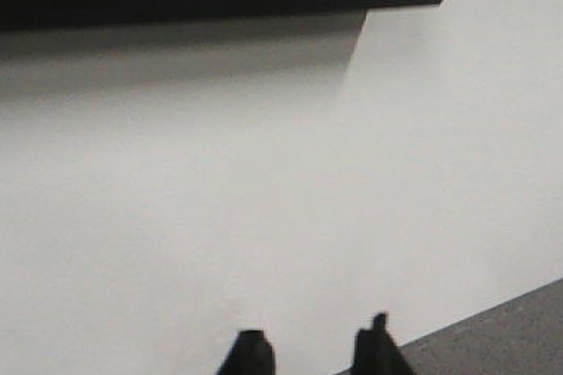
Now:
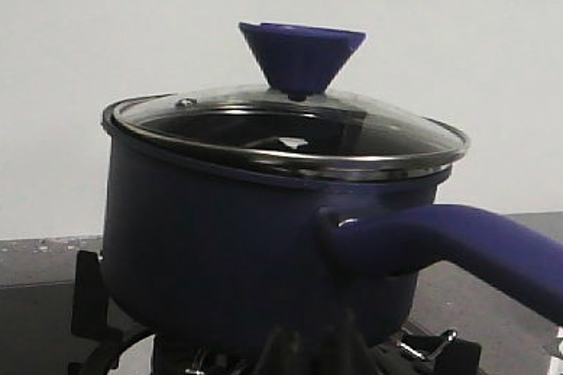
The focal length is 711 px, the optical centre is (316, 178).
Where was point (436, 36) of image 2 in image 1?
[446, 128]
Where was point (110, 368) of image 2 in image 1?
out of view
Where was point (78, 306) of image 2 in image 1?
out of view
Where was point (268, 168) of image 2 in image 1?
out of view
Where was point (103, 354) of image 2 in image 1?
out of view
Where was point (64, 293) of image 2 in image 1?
out of view
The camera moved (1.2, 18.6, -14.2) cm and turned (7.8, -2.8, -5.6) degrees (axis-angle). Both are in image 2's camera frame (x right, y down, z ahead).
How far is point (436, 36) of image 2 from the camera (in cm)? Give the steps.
In image 1: (446, 128)
Lens distortion: small
Without the rotation = (446, 128) rotated by (-7.8, 2.8, 5.6) degrees = (482, 240)
Parallax in y = 240 - 36 = 204 px
Pixels from centre = 240 - 178 = 62 px
Depth = (focal length * move down - pixels from centre * move ahead) / parallax = (711 * 18.6 - 62 * (-14.2)) / 204 = (13224.6 - (-880.4)) / 204 = 14105 / 204 = 69.1 cm
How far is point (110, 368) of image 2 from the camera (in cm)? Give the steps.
In image 1: out of view, so can't triangulate
Estimated depth: about 37.2 cm
